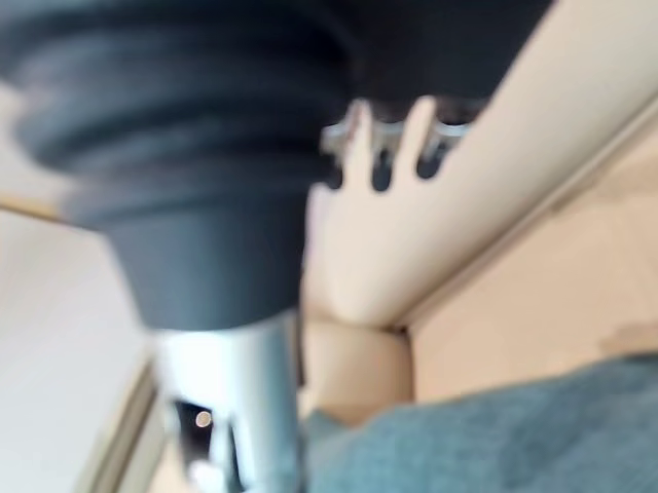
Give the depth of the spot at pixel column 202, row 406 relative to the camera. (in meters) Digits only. 0.067
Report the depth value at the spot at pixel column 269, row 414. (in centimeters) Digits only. 6.8
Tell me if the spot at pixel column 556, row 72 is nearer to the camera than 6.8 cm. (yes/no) No.
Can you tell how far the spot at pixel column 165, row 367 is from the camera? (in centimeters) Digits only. 6.6
